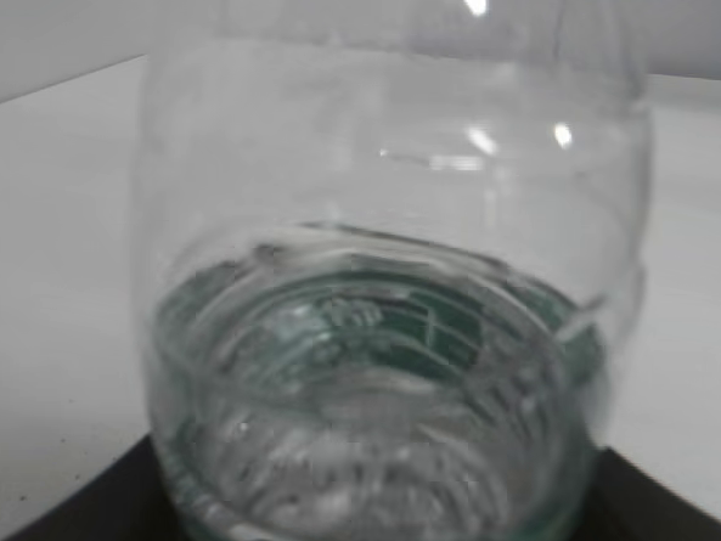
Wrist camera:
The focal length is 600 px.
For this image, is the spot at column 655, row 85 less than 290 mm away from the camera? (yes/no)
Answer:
no
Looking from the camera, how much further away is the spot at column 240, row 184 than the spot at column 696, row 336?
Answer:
92 mm
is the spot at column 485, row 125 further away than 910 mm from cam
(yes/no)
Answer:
no
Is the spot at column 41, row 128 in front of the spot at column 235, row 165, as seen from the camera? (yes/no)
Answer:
no
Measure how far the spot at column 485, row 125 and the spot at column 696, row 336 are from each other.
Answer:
218 mm
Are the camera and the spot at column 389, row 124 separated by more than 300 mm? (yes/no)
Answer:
yes
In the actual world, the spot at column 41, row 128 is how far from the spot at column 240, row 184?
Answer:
168 mm
